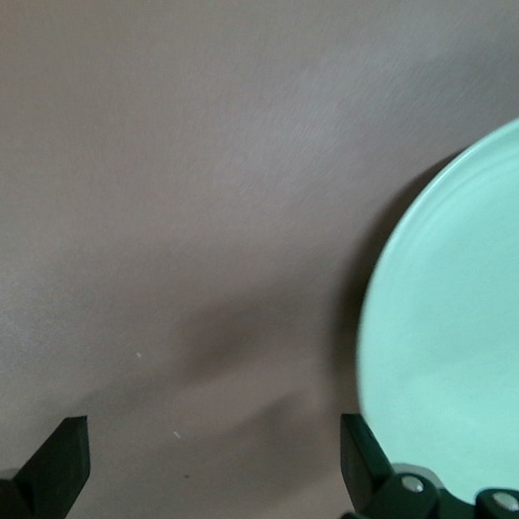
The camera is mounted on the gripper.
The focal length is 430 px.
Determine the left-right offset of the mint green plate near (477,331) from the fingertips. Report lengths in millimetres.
Right 115mm.
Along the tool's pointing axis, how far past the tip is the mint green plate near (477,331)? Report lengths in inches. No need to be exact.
1in.
